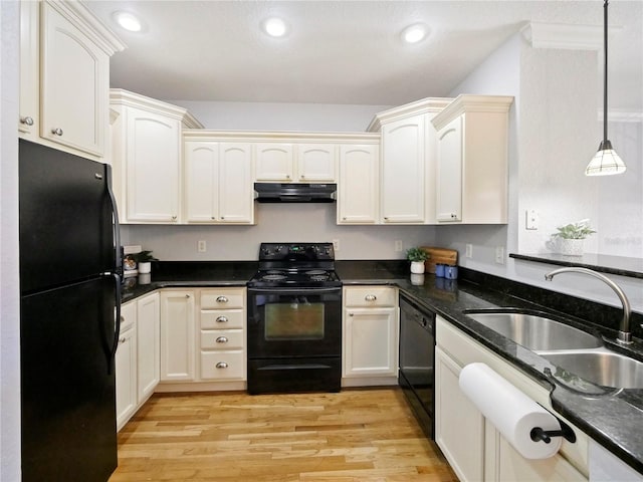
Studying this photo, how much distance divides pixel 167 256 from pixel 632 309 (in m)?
3.25

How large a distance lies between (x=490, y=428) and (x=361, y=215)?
183 centimetres

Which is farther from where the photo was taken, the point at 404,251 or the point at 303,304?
the point at 404,251

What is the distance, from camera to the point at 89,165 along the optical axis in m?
1.30

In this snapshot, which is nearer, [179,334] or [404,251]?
[179,334]

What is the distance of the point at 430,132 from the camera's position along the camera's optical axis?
2.42 metres

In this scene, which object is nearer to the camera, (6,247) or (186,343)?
(6,247)

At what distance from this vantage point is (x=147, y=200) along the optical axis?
240 cm

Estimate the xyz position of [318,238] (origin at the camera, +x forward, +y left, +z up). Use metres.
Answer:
(2.97, 0.03, 0.03)

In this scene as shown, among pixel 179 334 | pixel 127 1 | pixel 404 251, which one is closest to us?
pixel 127 1

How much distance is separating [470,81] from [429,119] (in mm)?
456

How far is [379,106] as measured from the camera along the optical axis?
9.89 feet

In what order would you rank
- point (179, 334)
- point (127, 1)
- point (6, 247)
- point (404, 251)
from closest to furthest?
point (6, 247) → point (127, 1) → point (179, 334) → point (404, 251)

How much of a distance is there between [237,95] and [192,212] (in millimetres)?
1191

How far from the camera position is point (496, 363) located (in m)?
1.13

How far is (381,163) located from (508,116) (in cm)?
100

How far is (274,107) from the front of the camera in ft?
9.62

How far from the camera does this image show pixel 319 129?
2.97 m

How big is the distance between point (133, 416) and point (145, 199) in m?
1.62

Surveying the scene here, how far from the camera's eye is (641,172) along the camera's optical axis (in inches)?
100.0

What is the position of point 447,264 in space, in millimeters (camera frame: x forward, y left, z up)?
(2564, -1104, -207)

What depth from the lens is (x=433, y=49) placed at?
81.2 inches

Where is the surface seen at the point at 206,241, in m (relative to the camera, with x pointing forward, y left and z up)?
(2.89, 1.14, 0.00)
